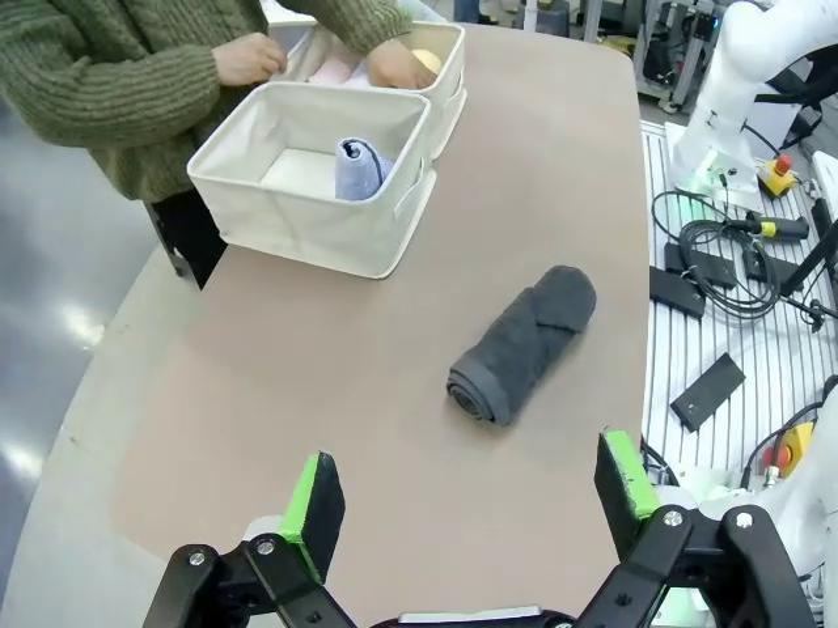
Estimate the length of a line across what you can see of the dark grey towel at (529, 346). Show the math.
True size ≈ 7.7 cm
Edges: (496, 319), (551, 364)
Size in pixels = √((551 - 496)² + (364 - 319)²) = 71 px
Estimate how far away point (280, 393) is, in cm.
54.4
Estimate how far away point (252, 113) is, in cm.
64.6
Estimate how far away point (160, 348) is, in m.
1.556
